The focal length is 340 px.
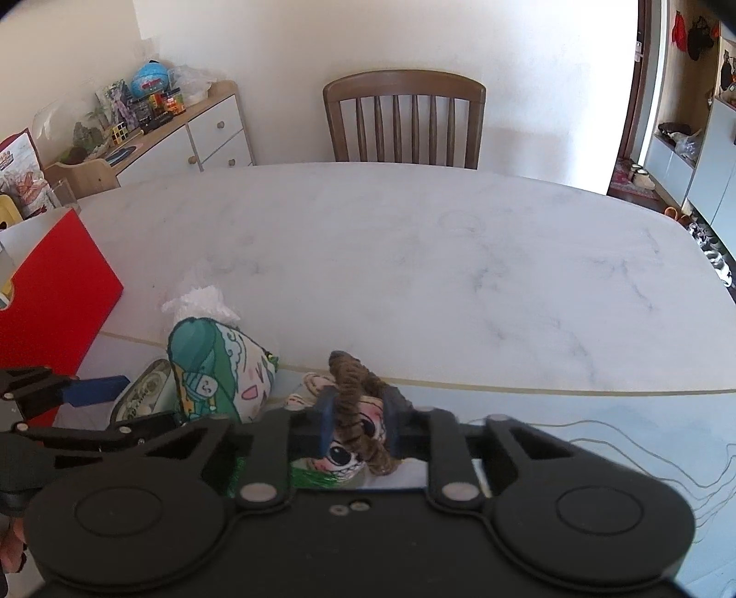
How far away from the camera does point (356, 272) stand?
0.28 metres

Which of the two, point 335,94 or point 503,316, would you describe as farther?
point 335,94

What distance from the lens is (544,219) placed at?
0.31m

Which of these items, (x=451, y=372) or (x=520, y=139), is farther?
(x=520, y=139)

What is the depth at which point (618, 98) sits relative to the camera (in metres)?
0.68

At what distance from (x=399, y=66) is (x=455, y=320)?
919 millimetres

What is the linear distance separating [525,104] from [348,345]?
3.308 ft

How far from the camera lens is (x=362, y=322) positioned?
24.2cm

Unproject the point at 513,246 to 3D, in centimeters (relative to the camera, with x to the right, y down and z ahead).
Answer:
(13.7, -6.0, 28.2)

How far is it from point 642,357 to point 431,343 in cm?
17.0

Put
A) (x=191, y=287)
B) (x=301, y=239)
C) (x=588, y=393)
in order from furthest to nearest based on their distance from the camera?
1. (x=301, y=239)
2. (x=191, y=287)
3. (x=588, y=393)

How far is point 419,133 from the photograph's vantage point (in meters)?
0.91

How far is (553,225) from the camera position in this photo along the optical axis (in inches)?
11.79

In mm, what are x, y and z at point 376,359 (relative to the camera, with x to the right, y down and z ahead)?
(10, 29, 220)

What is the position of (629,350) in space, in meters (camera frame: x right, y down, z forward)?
(0.203, 0.027, 0.199)

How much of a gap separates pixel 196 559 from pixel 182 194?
495 mm

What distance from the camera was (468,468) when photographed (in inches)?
2.54

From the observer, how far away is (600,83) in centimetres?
66.9

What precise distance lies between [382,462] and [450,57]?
103.0 centimetres

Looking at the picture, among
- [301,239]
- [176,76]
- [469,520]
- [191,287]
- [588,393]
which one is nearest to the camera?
[469,520]

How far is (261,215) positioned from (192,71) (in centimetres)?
93.4

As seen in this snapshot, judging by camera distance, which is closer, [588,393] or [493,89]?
[588,393]

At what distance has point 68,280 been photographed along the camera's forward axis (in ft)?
0.72
